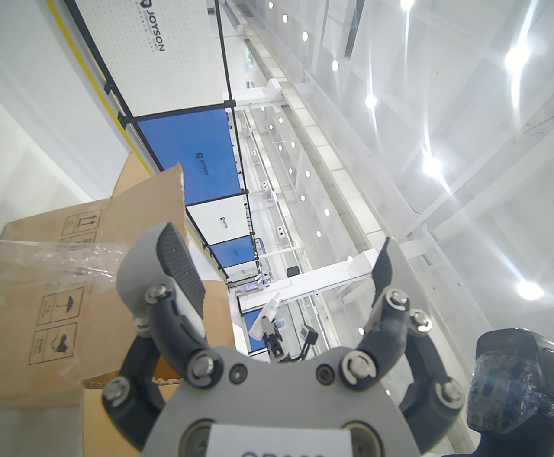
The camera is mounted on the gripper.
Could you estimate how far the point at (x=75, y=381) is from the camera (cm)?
about 16.5 cm

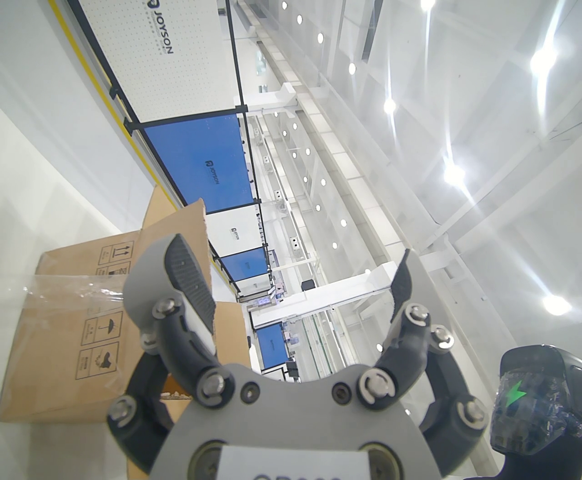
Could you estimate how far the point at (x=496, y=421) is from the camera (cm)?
about 35.4 cm

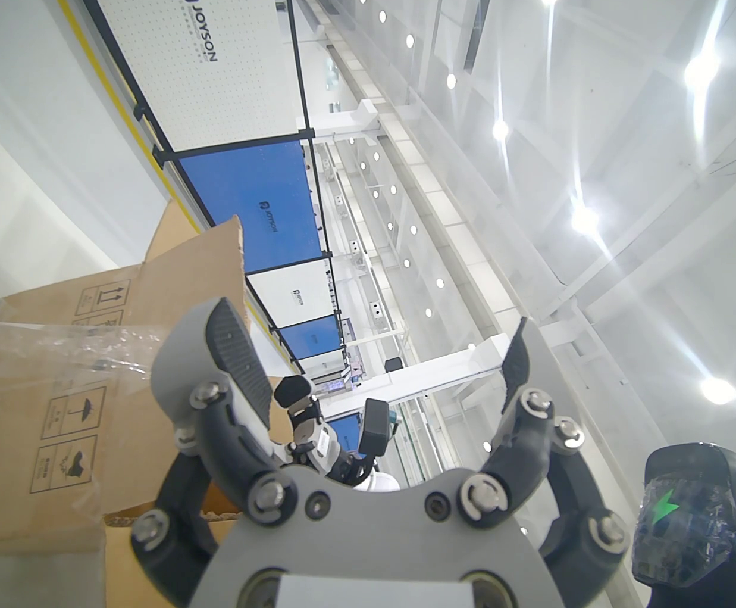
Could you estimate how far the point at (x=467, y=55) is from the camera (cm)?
about 597.7 cm

